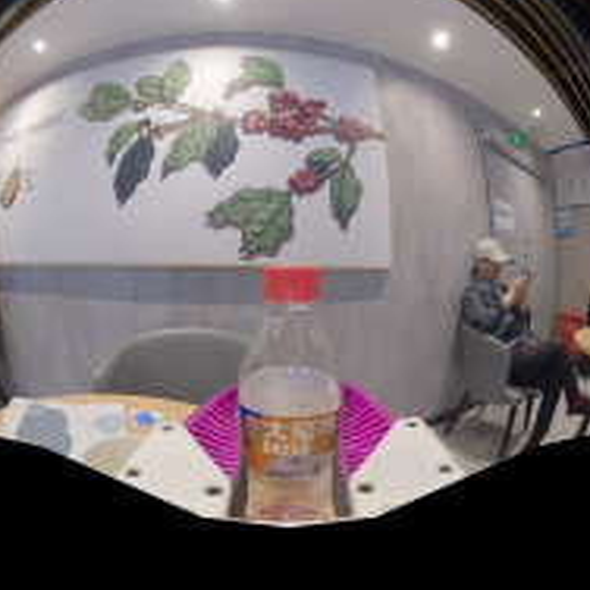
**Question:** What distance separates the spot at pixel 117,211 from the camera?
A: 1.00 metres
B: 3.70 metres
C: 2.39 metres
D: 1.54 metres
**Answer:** A

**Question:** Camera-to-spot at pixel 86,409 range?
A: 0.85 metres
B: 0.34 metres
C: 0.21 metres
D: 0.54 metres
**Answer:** B

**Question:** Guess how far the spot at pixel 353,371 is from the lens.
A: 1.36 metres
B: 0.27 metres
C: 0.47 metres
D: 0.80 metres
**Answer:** A

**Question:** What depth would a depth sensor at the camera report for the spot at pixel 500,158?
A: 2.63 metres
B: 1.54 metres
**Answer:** B

